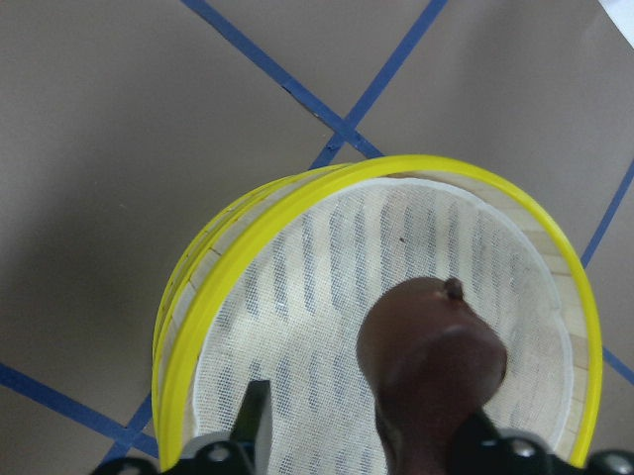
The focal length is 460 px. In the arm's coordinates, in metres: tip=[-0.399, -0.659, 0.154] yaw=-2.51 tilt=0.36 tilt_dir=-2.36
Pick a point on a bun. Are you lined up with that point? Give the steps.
Bun: at (431, 356)
Going straight down, the gripper lands at: (355, 403)
Error right in the picture ≈ 0.006 m
Error up in the picture ≈ 0.027 m
Picture right, in the arm's axes = (cos(yaw), sin(yaw)) = (cos(-2.51), sin(-2.51)) = (-0.807, -0.590)
Picture up, in the arm's axes = (-sin(yaw), cos(yaw)) = (0.590, -0.807)
Move = error right × picture right + error up × picture up = 0.006 × (-0.807, -0.590) + 0.027 × (0.590, -0.807) = (0.011, -0.025) m
New position = tip + move = (-0.399, -0.659) + (0.011, -0.025) = (-0.388, -0.684) m
Distance to move = √(0.011² + (-0.025)²) = 0.027 m
Lined up (within 0.02 m)? 0.027 ≥ 0.02, so no
